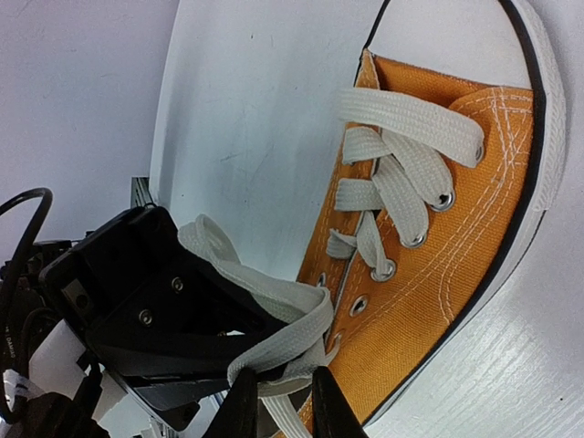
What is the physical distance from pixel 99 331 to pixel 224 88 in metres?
0.271

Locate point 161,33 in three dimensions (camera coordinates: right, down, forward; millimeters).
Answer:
(-231, -349, 488)

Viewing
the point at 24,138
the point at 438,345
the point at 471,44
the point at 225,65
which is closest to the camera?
the point at 471,44

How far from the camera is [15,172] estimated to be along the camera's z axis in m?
0.472

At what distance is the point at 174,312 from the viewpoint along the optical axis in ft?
0.401

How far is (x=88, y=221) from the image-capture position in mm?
617

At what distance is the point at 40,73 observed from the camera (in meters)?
0.409

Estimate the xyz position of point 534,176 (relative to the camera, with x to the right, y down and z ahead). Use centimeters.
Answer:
(7.5, -1.3, 7.4)

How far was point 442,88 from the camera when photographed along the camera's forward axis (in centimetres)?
8.2

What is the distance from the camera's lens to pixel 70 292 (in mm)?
109

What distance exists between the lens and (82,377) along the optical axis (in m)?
0.111

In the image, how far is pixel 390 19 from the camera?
0.094 meters

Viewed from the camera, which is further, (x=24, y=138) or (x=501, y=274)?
(x=24, y=138)

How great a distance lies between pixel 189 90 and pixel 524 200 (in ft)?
1.368

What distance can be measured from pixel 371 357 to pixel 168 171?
1.538 ft

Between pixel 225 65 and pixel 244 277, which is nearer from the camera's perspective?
pixel 244 277

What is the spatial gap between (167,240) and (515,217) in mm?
141

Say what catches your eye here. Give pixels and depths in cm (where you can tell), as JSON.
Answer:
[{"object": "shoes", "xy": [438, 275], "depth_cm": 9.6}, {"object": "white lace", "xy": [275, 302]}]
